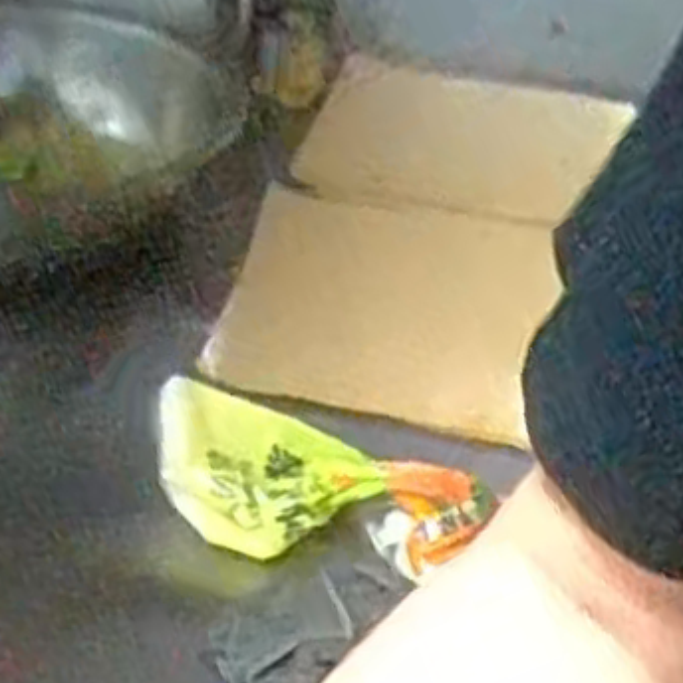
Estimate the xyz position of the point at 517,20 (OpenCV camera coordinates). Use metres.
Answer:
(0.204, -0.370, 1.595)

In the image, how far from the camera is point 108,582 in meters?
0.733

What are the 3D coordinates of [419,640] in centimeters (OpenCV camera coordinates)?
(2.3, 8.7, 38.2)

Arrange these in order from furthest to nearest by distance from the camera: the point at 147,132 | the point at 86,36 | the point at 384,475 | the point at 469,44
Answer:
the point at 469,44, the point at 147,132, the point at 86,36, the point at 384,475

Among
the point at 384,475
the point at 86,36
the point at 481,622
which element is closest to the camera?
the point at 481,622

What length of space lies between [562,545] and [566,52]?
1353 millimetres

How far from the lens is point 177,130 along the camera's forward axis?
4.201 ft

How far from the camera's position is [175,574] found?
0.756 meters

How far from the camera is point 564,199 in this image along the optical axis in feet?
4.825

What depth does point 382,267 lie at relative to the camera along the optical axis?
1321mm

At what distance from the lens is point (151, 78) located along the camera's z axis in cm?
121.7

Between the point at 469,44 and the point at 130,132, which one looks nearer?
the point at 130,132

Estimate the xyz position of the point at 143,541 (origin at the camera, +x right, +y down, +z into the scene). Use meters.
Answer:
(-0.116, 0.116, 0.766)

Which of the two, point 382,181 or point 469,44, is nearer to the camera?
point 382,181

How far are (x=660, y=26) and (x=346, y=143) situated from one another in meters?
0.516

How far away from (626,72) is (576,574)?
1434 mm

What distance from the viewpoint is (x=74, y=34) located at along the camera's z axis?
3.661ft

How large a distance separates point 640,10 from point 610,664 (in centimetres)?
135.8

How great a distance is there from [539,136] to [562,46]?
276 mm

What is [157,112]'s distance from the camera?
4.020 feet

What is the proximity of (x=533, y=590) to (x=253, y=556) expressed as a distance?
1.368 feet

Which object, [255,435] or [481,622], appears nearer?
[481,622]

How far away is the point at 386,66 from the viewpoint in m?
1.391
